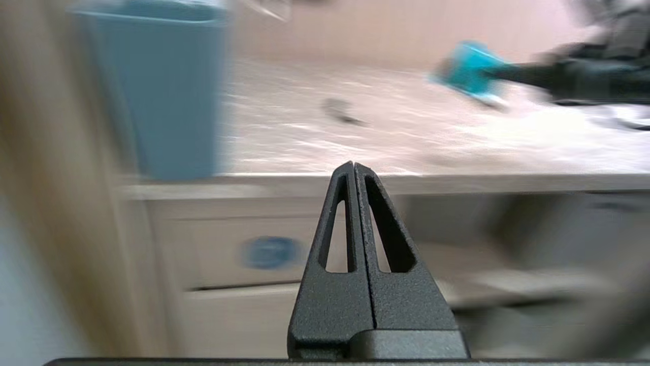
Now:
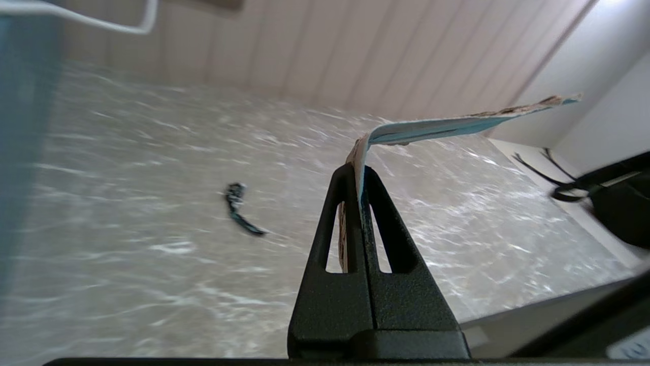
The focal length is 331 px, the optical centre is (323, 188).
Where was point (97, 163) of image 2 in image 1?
[251, 93]
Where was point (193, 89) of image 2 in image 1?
[301, 62]
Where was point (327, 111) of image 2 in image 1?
[402, 70]
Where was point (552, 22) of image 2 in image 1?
out of view
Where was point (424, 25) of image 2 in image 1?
out of view
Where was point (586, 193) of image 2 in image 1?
out of view
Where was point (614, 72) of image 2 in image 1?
out of view
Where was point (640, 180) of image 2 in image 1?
out of view
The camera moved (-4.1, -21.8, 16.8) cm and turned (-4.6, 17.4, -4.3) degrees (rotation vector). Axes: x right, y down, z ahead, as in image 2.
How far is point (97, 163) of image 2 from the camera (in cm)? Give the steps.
Match in image 1: (251, 93)
Lens distortion: small
With the camera's turn undone = (251, 93) rotated by (4.6, -17.4, 4.3) degrees = (140, 39)
Disparity in y = 39 - 163 = -124 px
Pixels from centre = 39 - 188 = -149 px
Depth = (focal length * move down - pixels from centre * move ahead) / disparity = (331 * (-21.8) - (-149) * 16.8) / (-124) = (-7215.8 - (-2503.2)) / (-124) = -4712.6 / (-124) = 38.0 cm
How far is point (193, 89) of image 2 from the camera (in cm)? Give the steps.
Match in image 1: (301, 62)
Lens distortion: small
With the camera's turn undone = (301, 62) rotated by (4.6, -17.4, 4.3) degrees = (204, 15)
Disparity in y = 15 - 89 = -74 px
Pixels from centre = 15 - 188 = -173 px
Depth = (focal length * move down - pixels from centre * move ahead) / disparity = (331 * (-21.8) - (-173) * 16.8) / (-74) = (-7215.8 - (-2906.4)) / (-74) = -4309.4 / (-74) = 58.2 cm
